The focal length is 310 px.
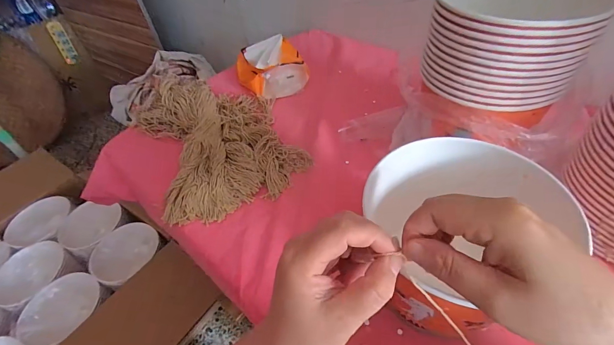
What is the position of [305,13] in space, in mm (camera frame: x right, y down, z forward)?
(-4, -464, 893)

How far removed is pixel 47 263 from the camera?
771mm

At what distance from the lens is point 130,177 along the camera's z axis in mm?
624

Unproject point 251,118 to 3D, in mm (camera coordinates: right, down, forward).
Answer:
(-91, -89, 502)

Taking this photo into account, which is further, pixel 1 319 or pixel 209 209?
pixel 1 319

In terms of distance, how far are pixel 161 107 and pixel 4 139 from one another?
1.19 m

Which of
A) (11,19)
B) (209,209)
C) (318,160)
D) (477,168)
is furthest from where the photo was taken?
(11,19)

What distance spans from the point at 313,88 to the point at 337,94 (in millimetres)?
54

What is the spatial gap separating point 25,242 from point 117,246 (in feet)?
0.93

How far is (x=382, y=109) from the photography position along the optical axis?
21.81 inches

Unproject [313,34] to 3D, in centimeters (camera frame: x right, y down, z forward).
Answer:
(1.8, -36.5, 80.8)

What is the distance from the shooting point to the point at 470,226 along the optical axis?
0.16 m

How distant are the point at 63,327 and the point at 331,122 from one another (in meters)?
0.74

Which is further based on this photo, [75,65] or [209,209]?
[75,65]

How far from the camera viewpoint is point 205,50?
155.2 centimetres

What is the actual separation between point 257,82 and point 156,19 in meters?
1.12

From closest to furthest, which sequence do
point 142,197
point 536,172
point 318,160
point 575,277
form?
point 575,277, point 536,172, point 318,160, point 142,197

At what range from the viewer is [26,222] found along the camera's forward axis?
0.86 meters

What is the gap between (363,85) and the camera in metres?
0.61

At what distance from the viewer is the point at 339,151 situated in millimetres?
490

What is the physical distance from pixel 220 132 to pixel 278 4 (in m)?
0.64

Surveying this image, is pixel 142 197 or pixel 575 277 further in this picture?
pixel 142 197

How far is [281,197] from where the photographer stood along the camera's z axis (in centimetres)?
44.5
